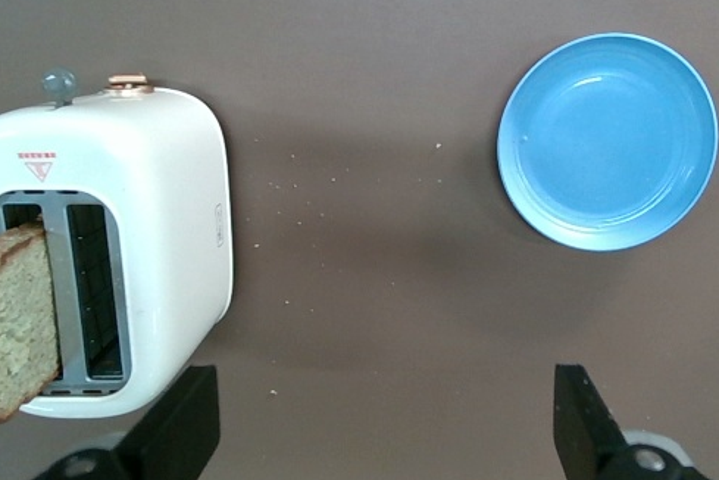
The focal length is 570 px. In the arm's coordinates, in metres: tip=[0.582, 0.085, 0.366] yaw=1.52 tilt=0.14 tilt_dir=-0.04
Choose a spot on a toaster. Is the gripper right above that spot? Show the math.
Toaster: pixel (119, 168)
Spot straight below the gripper: (411, 135)
Gap right in the picture: about -0.185 m
Gap up in the picture: about 0.014 m (measured in the arm's xy plane; from this camera angle, the point appears below the landing spot)
Picture right, in the arm's axes = (cos(yaw), sin(yaw)) = (cos(1.52), sin(1.52)) = (0.051, 0.999)
Picture up, in the arm's axes = (-sin(yaw), cos(yaw)) = (-0.999, 0.051)
Move = gap right * picture right + gap up * picture up = -0.185 * (0.051, 0.999) + 0.014 * (-0.999, 0.051) = (-0.023, -0.184) m
New position = tip + move = (0.582, 0.085) + (-0.023, -0.184) = (0.559, -0.099) m
Length of the move = sqrt((-0.023)^2 + (-0.184)^2) = 0.185 m
Lined up (within 0.02 m)? 0.185 >= 0.02, so no
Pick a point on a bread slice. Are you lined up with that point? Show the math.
Bread slice: pixel (2, 315)
Spot straight below the gripper: (411, 135)
Gap right in the picture: about -0.246 m
Gap up in the picture: about -0.067 m
Picture right, in the arm's axes = (cos(yaw), sin(yaw)) = (cos(1.52), sin(1.52)) = (0.051, 0.999)
Picture up, in the arm's axes = (-sin(yaw), cos(yaw)) = (-0.999, 0.051)
Move = gap right * picture right + gap up * picture up = -0.246 * (0.051, 0.999) + (-0.067) * (-0.999, 0.051) = (0.054, -0.249) m
New position = tip + move = (0.582, 0.085) + (0.054, -0.249) = (0.636, -0.164) m
Length of the move = sqrt(0.054^2 + (-0.249)^2) = 0.255 m
Lined up (within 0.02 m)? 0.255 >= 0.02, so no
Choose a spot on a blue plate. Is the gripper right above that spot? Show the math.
Blue plate: pixel (610, 133)
Spot straight below the gripper: (411, 135)
Gap right in the picture: about 0.184 m
Gap up in the picture: about -0.002 m
Picture right, in the arm's axes = (cos(yaw), sin(yaw)) = (cos(1.52), sin(1.52)) = (0.051, 0.999)
Picture up, in the arm's axes = (-sin(yaw), cos(yaw)) = (-0.999, 0.051)
Move = gap right * picture right + gap up * picture up = 0.184 * (0.051, 0.999) + (-0.002) * (-0.999, 0.051) = (0.011, 0.184) m
New position = tip + move = (0.582, 0.085) + (0.011, 0.184) = (0.593, 0.269) m
Length of the move = sqrt(0.011^2 + 0.184^2) = 0.184 m
Lined up (within 0.02 m)? 0.184 >= 0.02, so no
